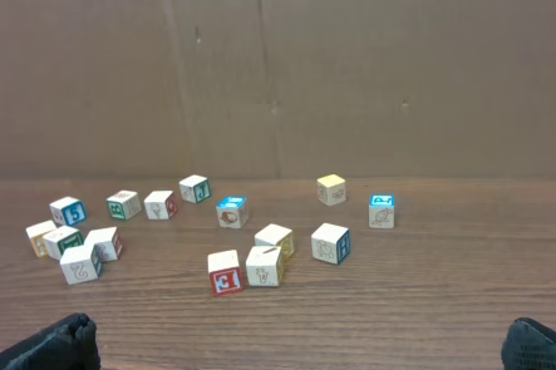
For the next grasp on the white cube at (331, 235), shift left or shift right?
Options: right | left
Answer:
right
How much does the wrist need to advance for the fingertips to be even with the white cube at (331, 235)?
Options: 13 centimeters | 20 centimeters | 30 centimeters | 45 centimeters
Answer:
30 centimeters
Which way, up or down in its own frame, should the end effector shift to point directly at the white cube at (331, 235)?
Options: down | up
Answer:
down
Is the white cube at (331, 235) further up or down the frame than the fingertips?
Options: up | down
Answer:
up
